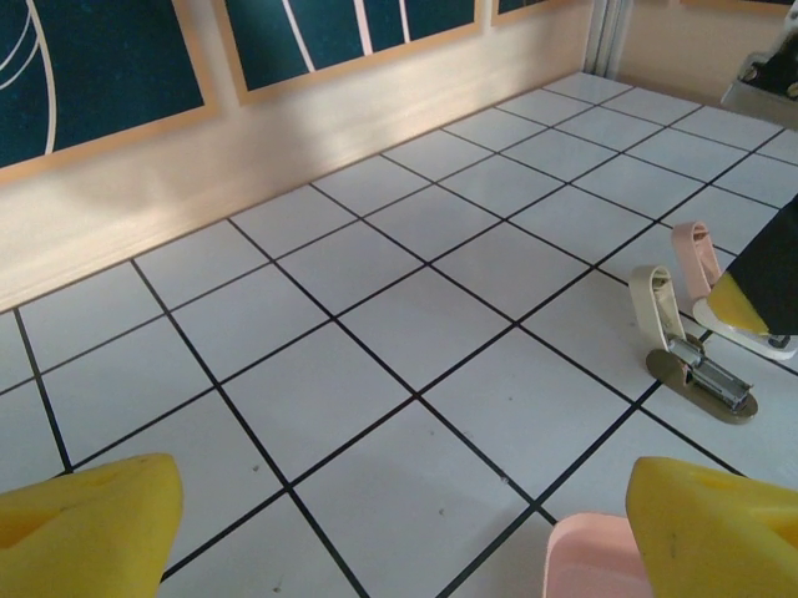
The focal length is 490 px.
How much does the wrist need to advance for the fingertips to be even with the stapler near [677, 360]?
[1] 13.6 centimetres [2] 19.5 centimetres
[2] 19.5 centimetres
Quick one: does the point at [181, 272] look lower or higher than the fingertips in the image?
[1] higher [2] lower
[1] higher
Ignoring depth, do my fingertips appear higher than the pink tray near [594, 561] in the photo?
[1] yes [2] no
[1] yes
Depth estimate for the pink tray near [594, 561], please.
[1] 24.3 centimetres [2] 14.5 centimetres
[1] 24.3 centimetres
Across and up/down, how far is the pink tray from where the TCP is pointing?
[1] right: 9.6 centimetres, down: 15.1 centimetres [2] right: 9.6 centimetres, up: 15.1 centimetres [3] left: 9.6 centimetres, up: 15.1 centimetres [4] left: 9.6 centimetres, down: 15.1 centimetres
[1] right: 9.6 centimetres, down: 15.1 centimetres
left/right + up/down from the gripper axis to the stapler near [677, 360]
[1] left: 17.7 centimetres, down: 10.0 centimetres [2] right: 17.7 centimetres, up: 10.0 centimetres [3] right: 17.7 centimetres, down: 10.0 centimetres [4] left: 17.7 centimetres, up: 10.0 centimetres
[3] right: 17.7 centimetres, down: 10.0 centimetres
